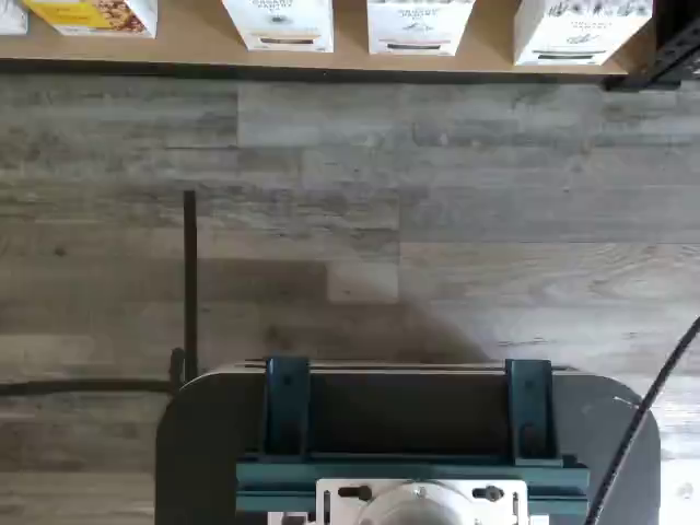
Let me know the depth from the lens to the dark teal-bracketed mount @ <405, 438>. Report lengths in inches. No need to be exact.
25 inches
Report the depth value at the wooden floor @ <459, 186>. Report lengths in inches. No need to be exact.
39 inches
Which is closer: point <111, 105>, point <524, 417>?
point <524, 417>
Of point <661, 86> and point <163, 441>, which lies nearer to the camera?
point <163, 441>
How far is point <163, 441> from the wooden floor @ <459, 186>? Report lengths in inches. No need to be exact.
22 inches
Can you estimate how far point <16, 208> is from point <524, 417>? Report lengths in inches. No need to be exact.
32 inches
